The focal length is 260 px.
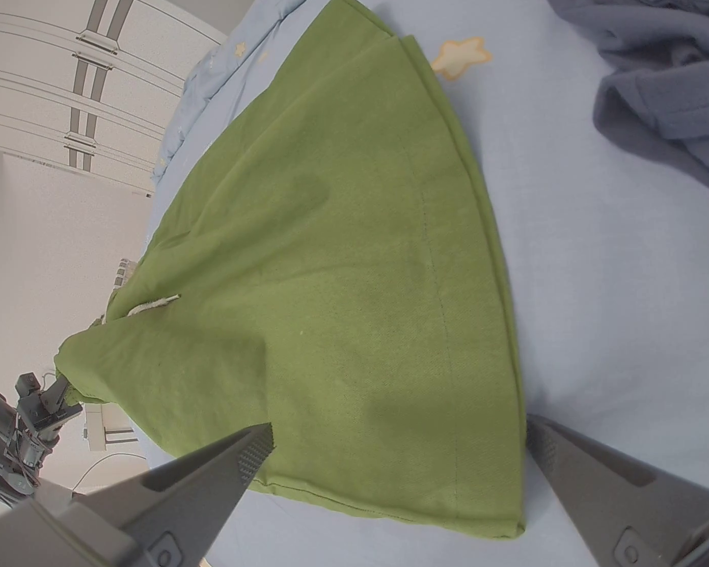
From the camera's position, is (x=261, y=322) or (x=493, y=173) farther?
(x=261, y=322)

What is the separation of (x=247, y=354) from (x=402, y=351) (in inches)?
4.12

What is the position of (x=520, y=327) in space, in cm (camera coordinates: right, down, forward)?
(5.2, 1.3, 7.2)

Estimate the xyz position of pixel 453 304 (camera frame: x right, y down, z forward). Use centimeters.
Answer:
(3.4, 0.7, 8.7)

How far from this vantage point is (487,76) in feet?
0.313

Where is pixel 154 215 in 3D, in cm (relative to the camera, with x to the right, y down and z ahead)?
(-69.1, -23.7, 79.0)

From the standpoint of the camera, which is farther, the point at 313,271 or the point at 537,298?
the point at 313,271

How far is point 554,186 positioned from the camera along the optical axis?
0.235 ft

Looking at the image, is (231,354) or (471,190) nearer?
(471,190)

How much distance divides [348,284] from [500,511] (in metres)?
0.105

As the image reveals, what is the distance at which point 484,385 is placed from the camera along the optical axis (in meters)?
0.077

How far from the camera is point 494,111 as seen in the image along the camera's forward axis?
3.57 inches

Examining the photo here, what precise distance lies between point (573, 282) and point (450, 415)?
6.0 centimetres

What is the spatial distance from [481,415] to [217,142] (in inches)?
13.15

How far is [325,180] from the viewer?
128mm

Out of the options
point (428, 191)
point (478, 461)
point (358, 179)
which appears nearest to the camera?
point (478, 461)

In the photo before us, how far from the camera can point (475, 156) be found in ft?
0.306

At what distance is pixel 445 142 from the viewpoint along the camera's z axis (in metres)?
0.094

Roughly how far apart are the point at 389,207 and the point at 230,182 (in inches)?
4.69

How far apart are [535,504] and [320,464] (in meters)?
0.090

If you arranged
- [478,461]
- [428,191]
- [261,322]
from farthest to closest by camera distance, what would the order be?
1. [261,322]
2. [428,191]
3. [478,461]

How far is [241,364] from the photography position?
0.154 metres

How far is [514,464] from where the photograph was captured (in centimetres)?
6.2
